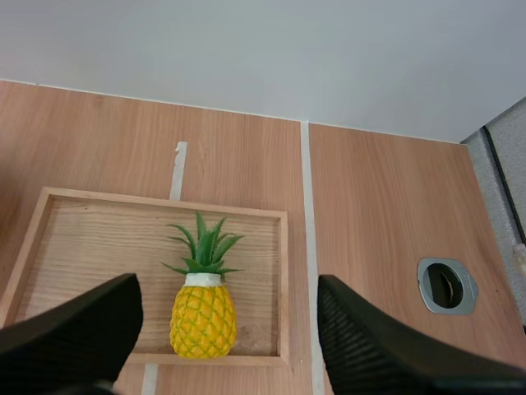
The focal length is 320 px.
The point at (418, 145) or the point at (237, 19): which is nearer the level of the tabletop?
point at (418, 145)
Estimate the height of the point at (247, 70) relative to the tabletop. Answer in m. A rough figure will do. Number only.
0.08
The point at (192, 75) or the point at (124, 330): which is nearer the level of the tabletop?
point at (192, 75)
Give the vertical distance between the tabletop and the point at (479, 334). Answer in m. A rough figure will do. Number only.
0.00
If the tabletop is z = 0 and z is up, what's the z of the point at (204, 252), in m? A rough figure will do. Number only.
0.06
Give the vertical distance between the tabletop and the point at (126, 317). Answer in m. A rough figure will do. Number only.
0.24
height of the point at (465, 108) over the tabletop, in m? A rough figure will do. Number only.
0.08
